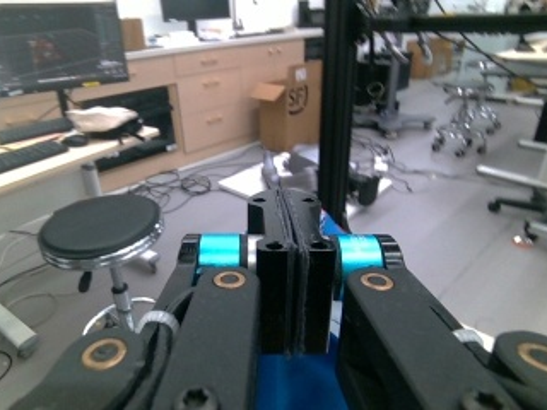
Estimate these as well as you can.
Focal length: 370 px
Which of the spot at (270, 301) and the round stool at (99, 229) is at the front, depth-wise?
=> The spot at (270, 301)
Which one's further back, the spot at (513, 212) or the spot at (453, 158)?
=> The spot at (453, 158)
Distance from the round stool at (99, 229) to the spot at (453, 158)? Round it. Spell it out.
=> Two hundred sixty-one centimetres
What's the extra depth of the spot at (477, 79) beyond the spot at (23, 390)? Round it. Spell it out.
=> Two hundred six centimetres
